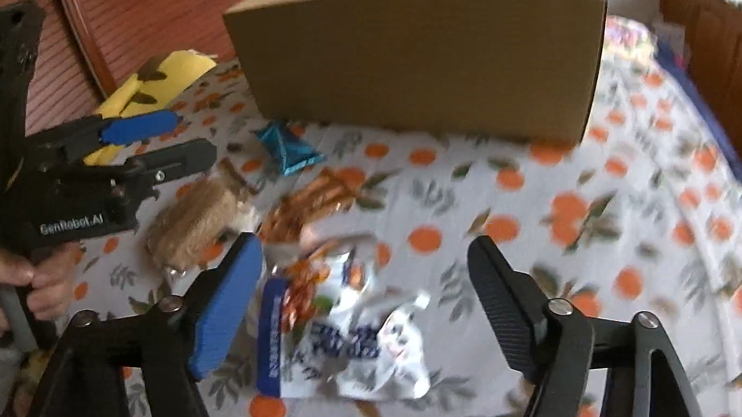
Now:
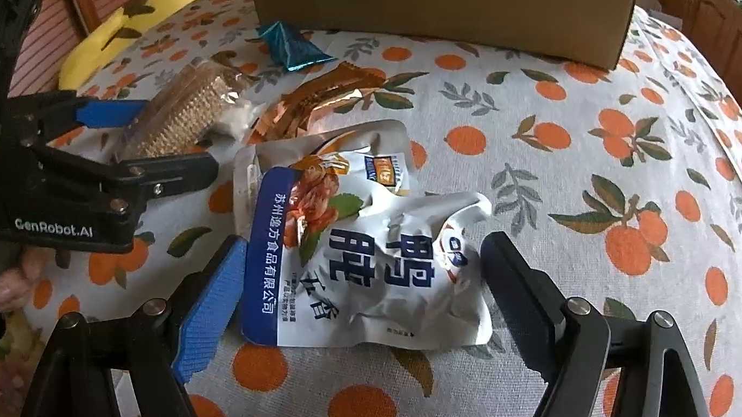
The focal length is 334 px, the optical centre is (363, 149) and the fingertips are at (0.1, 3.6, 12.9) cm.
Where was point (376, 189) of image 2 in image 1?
[344, 292]
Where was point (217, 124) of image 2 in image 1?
[230, 228]
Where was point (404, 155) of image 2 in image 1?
[372, 261]
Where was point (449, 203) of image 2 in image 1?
[396, 300]
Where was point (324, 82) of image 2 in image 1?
[312, 195]
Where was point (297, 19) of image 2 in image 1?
[292, 114]
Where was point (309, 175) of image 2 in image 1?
[297, 281]
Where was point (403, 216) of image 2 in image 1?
[362, 311]
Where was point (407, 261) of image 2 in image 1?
[361, 343]
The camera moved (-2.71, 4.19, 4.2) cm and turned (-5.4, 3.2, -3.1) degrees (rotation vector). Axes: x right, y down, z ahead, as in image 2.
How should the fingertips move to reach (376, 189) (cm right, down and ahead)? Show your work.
Same point in image 1: (344, 292)
Lens distortion: too large to triangulate
Depth by eye ≈ 12.1 cm
Right of the camera = (x − centre x) × depth ÷ focal length = (376 − 363) × 12.1 ÷ 334 = 0.5 cm
Down from the camera = (y − centre y) × depth ÷ focal length = (189 − 149) × 12.1 ÷ 334 = 1.4 cm
From the fingertips = (right, down, depth) − fingertips = (0.5, 1.4, 12.1) − (0.1, 3.6, 12.9) = (0.4, -2.2, -0.8) cm
Between the fingers? no
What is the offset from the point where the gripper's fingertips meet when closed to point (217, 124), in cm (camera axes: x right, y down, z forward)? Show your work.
Same point in image 1: (230, 228)
Lens distortion: too large to triangulate
Depth by eye ≈ 16.8 cm
Right of the camera ≈ -7.9 cm
Down from the camera ≈ -1.3 cm
From the fingertips = (right, down, depth) − fingertips = (-7.9, -1.3, 16.8) − (0.1, 3.6, 12.9) = (-8.0, -4.9, 3.9) cm
Between the fingers? no
